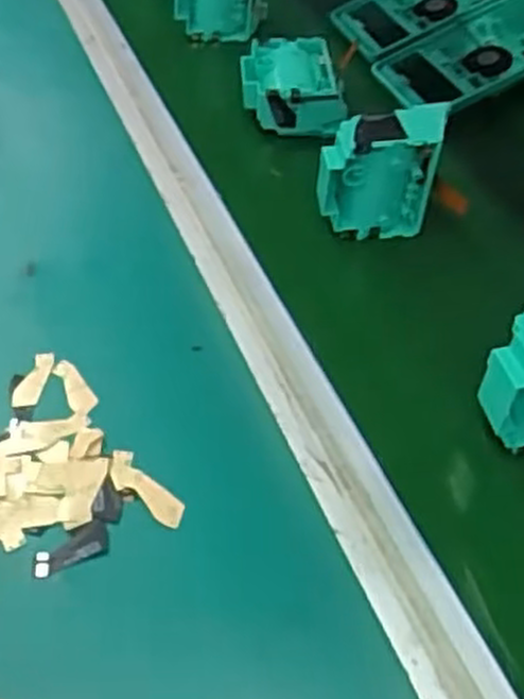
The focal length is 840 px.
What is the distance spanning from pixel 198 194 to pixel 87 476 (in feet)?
0.733

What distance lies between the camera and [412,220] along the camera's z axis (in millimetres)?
534

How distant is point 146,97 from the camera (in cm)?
62.3

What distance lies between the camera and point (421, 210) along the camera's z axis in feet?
1.737

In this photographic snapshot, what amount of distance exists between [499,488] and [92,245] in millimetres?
263

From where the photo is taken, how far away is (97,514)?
0.396 meters

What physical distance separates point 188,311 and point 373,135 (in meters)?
0.148

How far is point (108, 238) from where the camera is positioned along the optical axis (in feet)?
1.689

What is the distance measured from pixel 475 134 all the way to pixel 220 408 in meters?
0.356

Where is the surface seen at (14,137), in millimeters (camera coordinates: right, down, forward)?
(-182, -155, 590)

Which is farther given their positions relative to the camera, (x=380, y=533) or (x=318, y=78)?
(x=318, y=78)

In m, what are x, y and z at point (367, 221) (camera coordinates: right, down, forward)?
(0.065, -0.081, 0.531)

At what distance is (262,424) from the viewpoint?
0.435 meters

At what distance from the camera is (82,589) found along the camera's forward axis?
377 millimetres

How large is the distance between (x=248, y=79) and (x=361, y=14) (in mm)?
185

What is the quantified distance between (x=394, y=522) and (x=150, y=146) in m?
0.312

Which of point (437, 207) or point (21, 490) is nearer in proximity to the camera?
point (21, 490)

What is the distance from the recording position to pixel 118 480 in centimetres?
40.8

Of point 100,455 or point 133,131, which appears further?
point 133,131

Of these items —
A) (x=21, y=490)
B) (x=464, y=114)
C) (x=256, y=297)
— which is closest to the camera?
(x=21, y=490)

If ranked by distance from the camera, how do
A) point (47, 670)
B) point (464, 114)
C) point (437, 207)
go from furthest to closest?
point (464, 114) → point (437, 207) → point (47, 670)

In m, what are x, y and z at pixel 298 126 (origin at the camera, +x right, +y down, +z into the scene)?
(0.026, -0.159, 0.594)

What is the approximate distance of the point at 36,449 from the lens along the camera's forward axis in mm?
415
